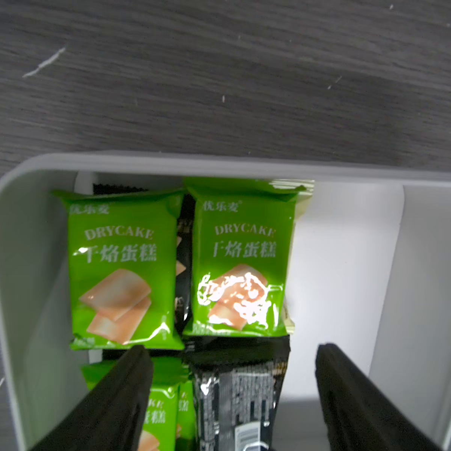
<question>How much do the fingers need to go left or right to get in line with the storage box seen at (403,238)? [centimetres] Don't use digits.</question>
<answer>right: ten centimetres</answer>
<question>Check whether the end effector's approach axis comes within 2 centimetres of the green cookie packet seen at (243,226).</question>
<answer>no</answer>
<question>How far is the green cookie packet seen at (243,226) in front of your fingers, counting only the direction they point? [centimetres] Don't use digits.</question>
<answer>three centimetres</answer>
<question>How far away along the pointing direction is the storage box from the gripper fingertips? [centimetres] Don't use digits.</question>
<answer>six centimetres</answer>
